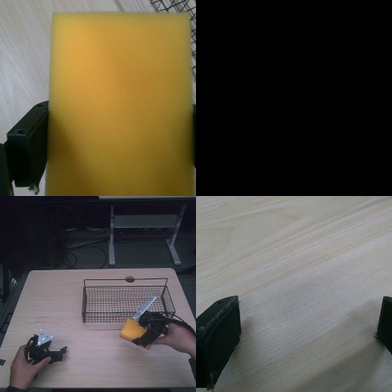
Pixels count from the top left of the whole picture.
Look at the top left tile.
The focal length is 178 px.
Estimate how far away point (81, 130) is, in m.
0.08
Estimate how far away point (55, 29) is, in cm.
8.0
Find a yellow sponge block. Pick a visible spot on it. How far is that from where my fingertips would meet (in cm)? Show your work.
Where the fingertips would meet: pixel (112, 108), depth ≈ 11.2 cm
Yellow sponge block: pixel (121, 107), depth ≈ 7.8 cm
Ahead = object depth - fingertip depth = 7.8 - 11.2 = -3.4 cm
Right of the fingertips ≈ 0.2 cm
Down from the fingertips ≈ -0.2 cm
Total distance = √(ahead² + right² + down²) = √((-3.4)² + 0.2² + (-0.2)²) = 3.4 cm
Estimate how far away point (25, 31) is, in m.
0.21
